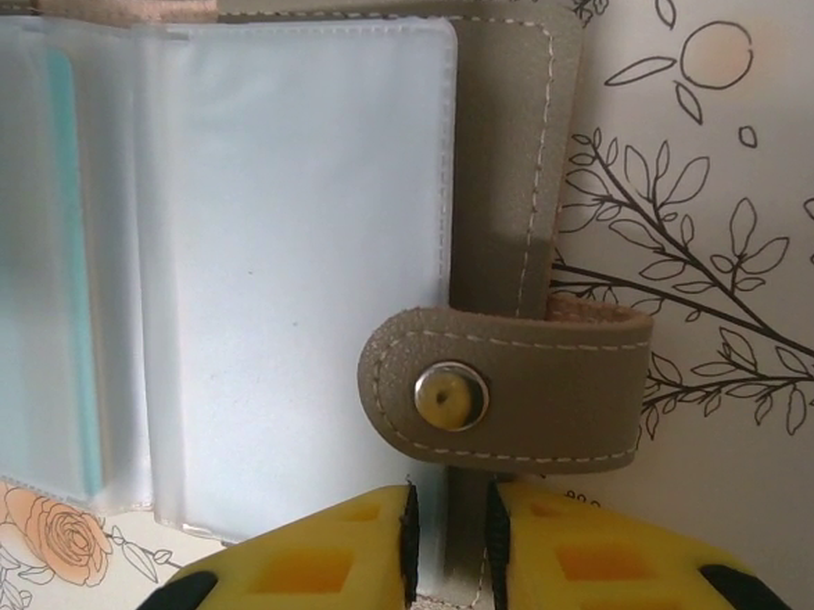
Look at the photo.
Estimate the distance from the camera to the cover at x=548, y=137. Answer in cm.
roughly 7.5 centimetres
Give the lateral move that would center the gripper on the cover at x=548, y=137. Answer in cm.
right by 1.3 centimetres
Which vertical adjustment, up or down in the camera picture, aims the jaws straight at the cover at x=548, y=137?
up
